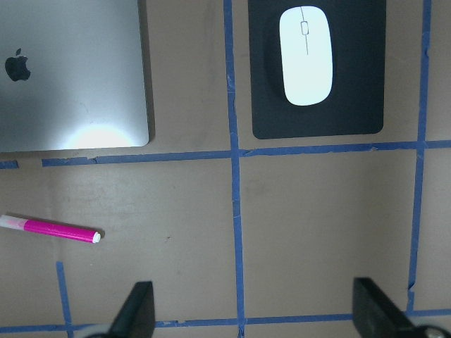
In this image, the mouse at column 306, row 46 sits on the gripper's right.
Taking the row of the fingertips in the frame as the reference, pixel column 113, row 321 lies below it.
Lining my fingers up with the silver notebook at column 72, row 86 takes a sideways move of 0.20 metres to the left.
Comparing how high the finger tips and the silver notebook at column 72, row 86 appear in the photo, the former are lower.
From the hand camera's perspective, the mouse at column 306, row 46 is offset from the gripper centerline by 0.17 metres up.
